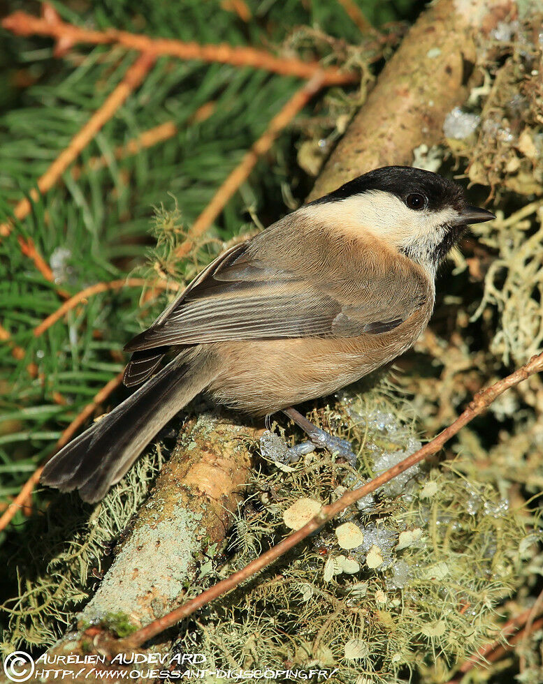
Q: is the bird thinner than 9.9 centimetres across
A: Yes.
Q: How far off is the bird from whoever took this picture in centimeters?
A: 19.0 centimetres.
